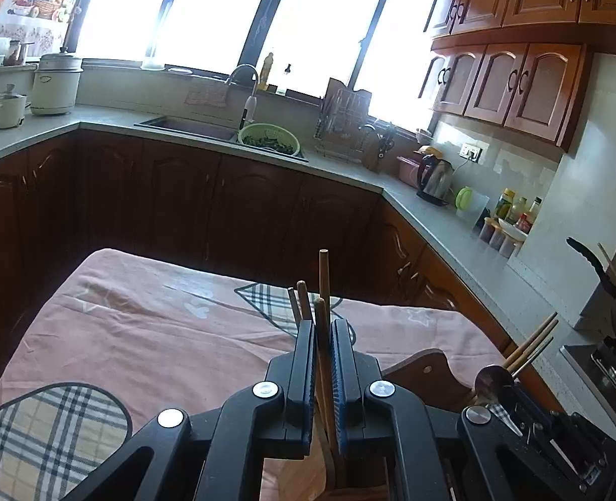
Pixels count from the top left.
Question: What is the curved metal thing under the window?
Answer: A faucet

Question: How far is point (107, 266) beyond point (72, 330) as seen from the camera? Round it.
Answer: 13 centimetres.

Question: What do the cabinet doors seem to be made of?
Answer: Wood

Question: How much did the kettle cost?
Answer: Can't tell from the photo

Question: distance from camera to the single wooden chopstick located at (321, 309)? Round it.
Answer: 13 centimetres.

